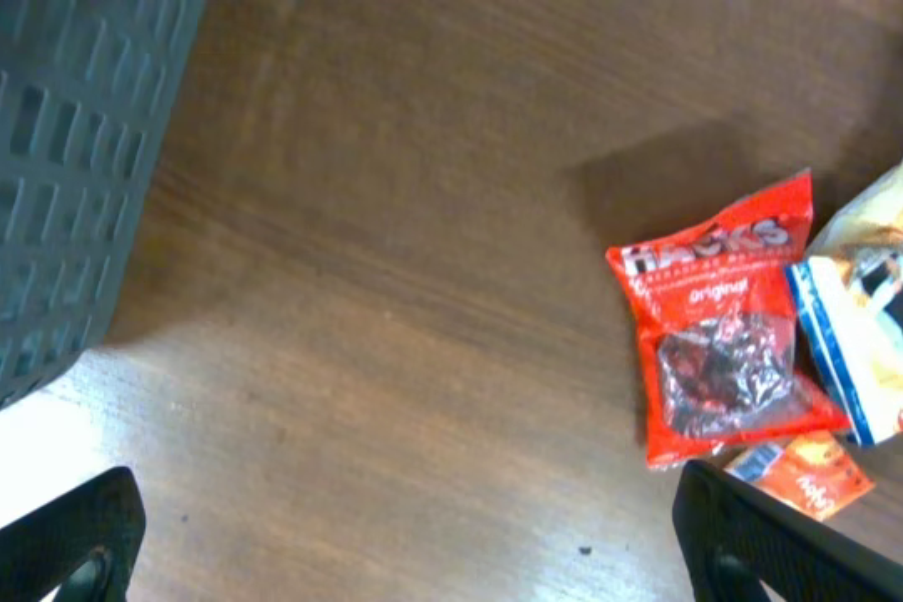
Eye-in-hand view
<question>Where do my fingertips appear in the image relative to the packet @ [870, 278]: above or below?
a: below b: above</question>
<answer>a</answer>
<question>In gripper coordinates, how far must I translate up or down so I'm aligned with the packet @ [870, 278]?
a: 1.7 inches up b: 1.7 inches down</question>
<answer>b</answer>
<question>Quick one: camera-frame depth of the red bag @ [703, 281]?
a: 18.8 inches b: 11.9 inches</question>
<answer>b</answer>
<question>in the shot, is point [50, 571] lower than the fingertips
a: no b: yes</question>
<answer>b</answer>
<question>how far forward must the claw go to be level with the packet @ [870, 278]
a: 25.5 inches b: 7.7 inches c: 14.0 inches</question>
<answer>b</answer>
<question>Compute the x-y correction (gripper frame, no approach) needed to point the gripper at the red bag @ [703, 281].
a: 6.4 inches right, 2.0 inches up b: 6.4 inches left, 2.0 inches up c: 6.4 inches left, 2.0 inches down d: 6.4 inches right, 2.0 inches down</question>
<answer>d</answer>
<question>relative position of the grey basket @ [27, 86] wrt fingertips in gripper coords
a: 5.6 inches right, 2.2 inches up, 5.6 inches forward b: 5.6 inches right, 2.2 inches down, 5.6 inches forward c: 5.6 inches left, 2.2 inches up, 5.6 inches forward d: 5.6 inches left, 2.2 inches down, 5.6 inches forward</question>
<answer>c</answer>
